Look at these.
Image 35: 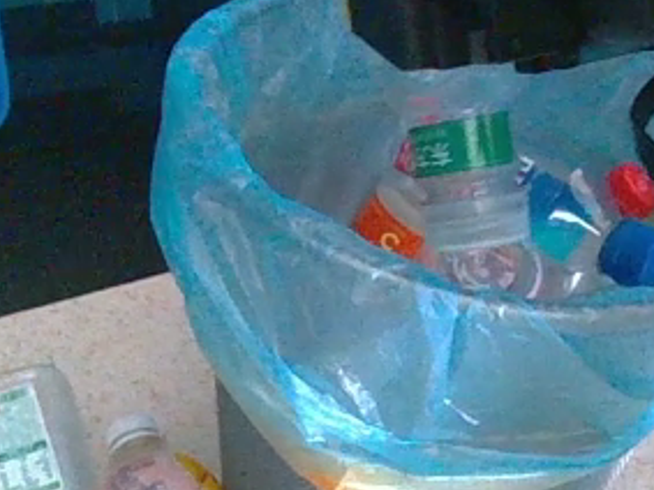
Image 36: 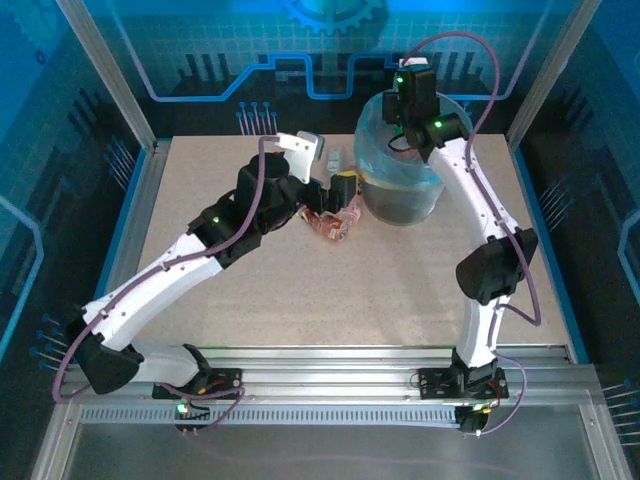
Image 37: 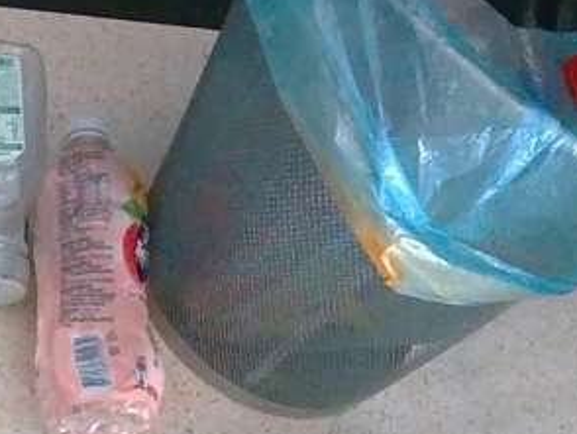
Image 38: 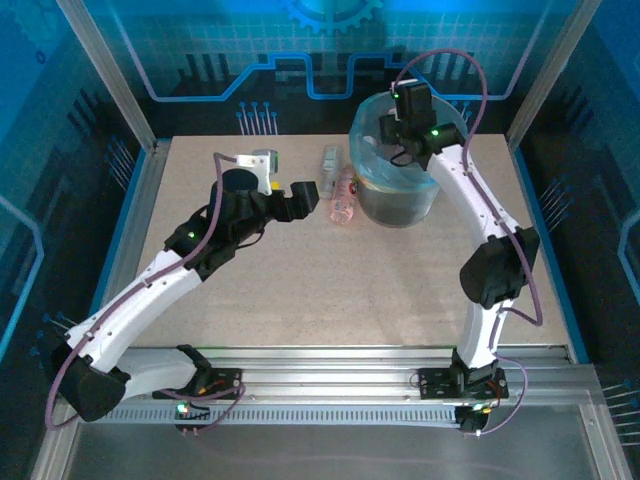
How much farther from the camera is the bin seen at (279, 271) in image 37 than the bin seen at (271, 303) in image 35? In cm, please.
8.5 centimetres

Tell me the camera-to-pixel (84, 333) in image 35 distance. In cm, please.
64.6 centimetres

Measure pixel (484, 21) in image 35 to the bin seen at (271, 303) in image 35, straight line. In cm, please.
12.1 centimetres

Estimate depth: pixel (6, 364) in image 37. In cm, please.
42.2 centimetres

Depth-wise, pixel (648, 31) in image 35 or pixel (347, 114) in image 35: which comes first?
Pixel (648, 31) in image 35

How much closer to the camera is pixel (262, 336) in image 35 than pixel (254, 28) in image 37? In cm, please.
5.2 centimetres

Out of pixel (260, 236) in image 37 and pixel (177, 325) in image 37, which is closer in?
Pixel (260, 236) in image 37

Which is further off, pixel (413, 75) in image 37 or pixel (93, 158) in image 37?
Pixel (93, 158) in image 37

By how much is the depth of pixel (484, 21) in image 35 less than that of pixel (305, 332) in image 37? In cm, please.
17.8 centimetres

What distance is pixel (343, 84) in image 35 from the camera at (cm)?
48.6 centimetres

